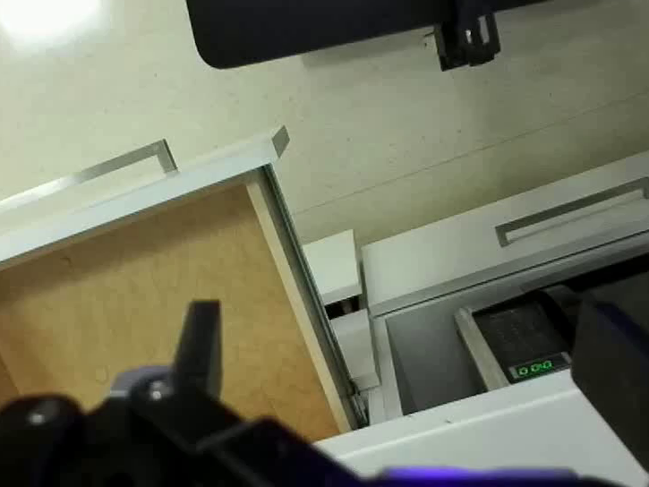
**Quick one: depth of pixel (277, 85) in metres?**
around 1.39m

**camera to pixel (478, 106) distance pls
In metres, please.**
around 1.40m

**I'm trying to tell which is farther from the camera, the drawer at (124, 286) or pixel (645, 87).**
pixel (645, 87)

